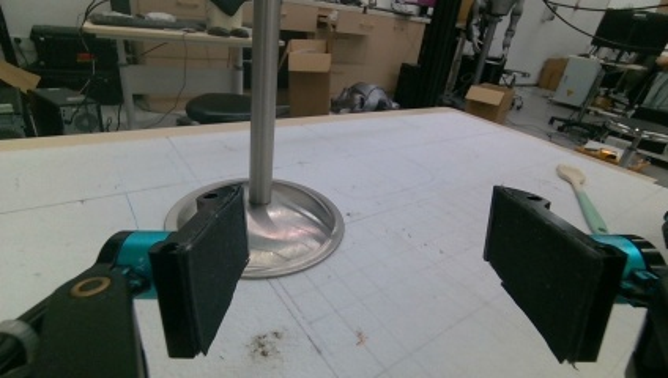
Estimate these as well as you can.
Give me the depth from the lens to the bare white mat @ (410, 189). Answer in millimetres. 386
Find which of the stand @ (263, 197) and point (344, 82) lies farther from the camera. point (344, 82)
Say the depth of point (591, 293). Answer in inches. 2.5
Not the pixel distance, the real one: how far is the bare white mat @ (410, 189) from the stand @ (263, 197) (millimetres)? 176
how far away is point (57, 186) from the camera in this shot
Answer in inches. 12.0
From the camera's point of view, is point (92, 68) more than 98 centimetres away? yes
